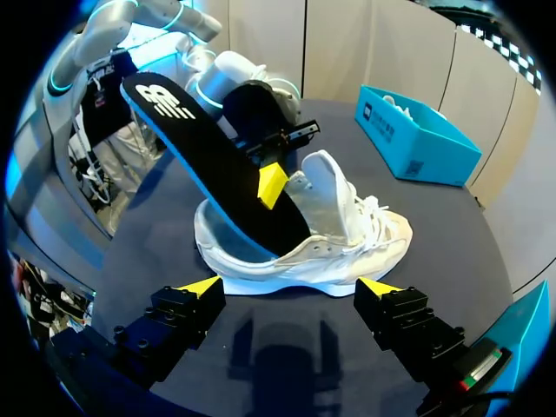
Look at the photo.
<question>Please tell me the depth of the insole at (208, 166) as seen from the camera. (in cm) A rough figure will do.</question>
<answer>about 12 cm</answer>
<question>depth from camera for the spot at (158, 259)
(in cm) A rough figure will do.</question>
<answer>about 24 cm</answer>
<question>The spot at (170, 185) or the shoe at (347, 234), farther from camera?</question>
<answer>the spot at (170, 185)</answer>
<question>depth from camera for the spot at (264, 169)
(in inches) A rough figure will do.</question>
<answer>about 7 in</answer>
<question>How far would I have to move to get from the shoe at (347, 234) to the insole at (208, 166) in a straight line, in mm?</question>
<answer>about 122 mm</answer>
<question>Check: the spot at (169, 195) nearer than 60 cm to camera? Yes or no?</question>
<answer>yes</answer>
